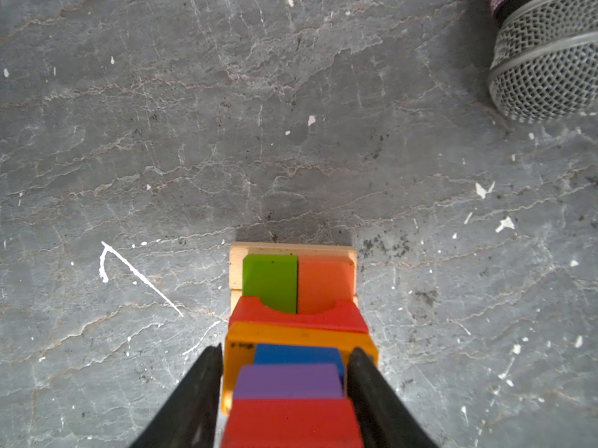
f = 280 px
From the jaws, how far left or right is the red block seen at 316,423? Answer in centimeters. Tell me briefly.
Roughly 0.8cm to the right.
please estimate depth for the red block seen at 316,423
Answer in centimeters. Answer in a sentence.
The red block seen at 316,423 sits about 6.5cm away.
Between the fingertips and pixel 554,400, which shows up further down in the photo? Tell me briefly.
Pixel 554,400 is further down in the photo.
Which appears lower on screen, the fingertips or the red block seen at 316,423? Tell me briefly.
In the frame, the red block seen at 316,423 appears lower than the fingertips.
